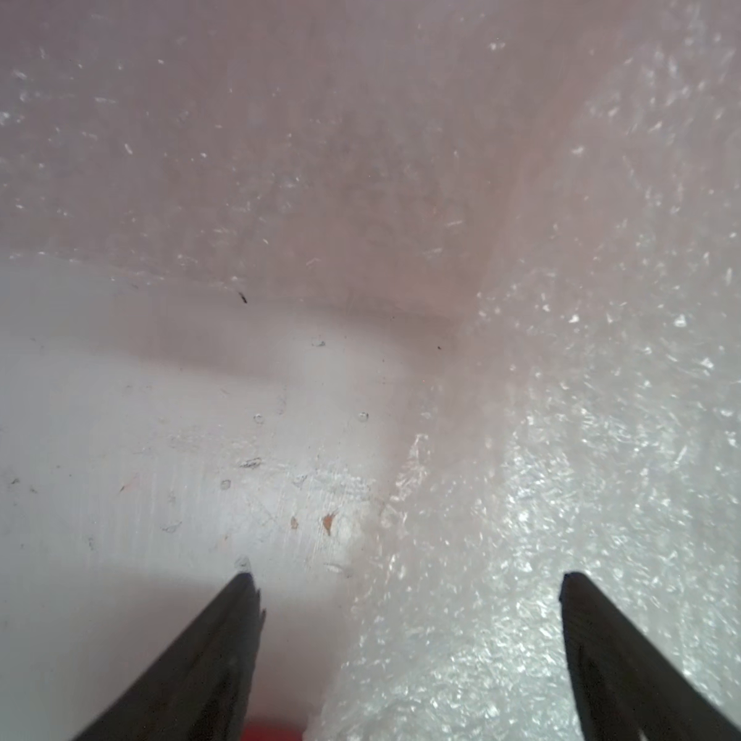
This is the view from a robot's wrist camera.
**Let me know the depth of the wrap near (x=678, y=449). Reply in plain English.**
0.155 meters.

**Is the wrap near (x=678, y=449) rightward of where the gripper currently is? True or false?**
true

